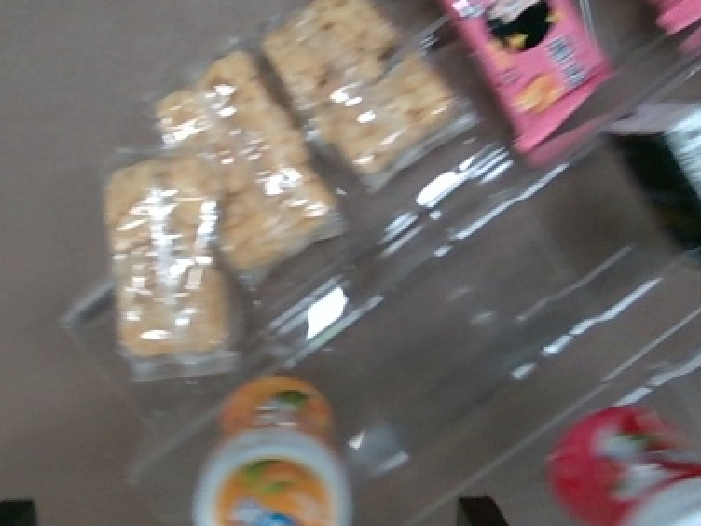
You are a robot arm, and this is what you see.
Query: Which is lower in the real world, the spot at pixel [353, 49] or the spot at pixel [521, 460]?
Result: spot at pixel [521, 460]
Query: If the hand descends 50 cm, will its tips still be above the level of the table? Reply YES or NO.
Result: NO
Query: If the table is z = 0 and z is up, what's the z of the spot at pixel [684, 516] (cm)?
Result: 22.6
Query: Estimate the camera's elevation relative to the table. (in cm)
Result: 41.9
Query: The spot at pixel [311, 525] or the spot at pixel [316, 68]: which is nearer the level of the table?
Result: spot at pixel [316, 68]
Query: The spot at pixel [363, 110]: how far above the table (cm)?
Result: 5.0
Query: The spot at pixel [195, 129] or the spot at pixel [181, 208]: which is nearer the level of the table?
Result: spot at pixel [195, 129]
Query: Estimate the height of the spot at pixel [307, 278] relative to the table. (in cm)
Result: 0.0
